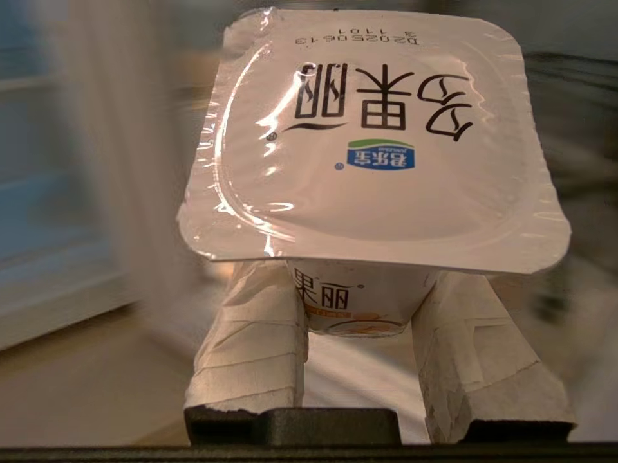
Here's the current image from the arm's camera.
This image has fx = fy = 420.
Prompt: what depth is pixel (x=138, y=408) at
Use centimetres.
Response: 33.5 cm.

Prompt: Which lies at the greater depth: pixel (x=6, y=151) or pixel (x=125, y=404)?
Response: Pixel (x=6, y=151).

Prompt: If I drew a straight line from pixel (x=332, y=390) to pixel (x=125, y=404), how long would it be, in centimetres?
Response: 17.4 cm.

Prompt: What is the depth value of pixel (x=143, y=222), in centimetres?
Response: 30.1 cm.

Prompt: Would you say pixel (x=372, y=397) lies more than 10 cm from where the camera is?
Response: Yes.

